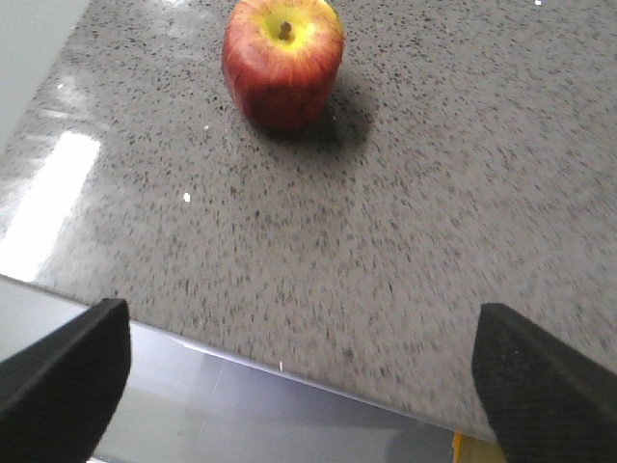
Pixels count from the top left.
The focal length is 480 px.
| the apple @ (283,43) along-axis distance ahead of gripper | 0.15m. |
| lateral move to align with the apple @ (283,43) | Left by 0.01m. |
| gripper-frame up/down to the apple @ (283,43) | Up by 0.06m. |
